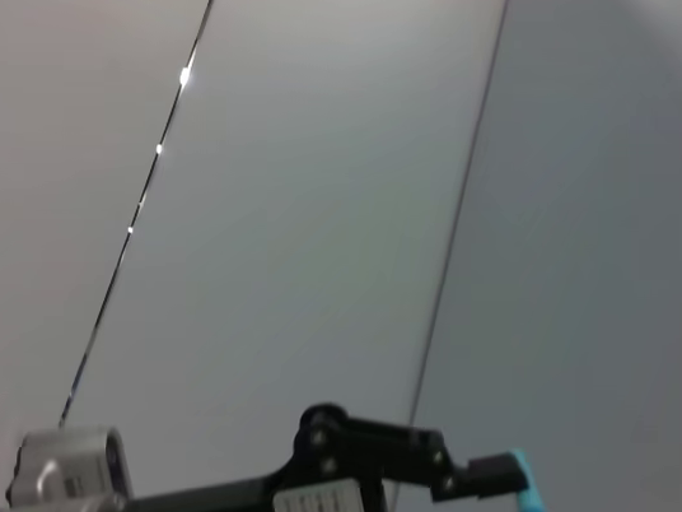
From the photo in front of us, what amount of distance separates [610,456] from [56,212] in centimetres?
53.9

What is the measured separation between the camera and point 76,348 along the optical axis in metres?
0.73

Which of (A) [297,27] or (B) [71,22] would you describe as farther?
(A) [297,27]

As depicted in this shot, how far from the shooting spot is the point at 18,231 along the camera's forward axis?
0.72 m

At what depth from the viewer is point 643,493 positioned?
58.5 centimetres

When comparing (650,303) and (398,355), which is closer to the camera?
(650,303)

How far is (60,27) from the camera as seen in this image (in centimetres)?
76.3

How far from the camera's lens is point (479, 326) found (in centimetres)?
82.0

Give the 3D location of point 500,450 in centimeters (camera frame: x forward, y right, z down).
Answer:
(72.6, 15.1, 18.4)

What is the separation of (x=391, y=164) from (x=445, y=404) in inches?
11.14

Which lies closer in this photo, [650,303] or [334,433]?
[334,433]

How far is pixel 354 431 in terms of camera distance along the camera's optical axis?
25.5 centimetres

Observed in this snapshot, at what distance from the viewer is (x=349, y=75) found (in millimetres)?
895

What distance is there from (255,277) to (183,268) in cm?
7.5

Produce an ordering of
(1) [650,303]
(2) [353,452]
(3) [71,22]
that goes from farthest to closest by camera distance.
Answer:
(3) [71,22] > (1) [650,303] > (2) [353,452]

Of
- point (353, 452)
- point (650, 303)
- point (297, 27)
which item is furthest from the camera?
point (297, 27)

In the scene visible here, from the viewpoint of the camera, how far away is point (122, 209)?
764 mm

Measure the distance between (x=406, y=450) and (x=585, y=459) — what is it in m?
0.45

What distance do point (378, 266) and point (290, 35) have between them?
278 millimetres

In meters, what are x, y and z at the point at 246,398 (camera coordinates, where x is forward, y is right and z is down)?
(0.793, -0.097, 0.146)

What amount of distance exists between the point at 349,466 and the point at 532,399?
50.5cm

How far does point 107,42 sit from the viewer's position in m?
0.78

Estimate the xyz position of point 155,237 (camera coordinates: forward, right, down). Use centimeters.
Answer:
(77.5, -18.5, -1.8)
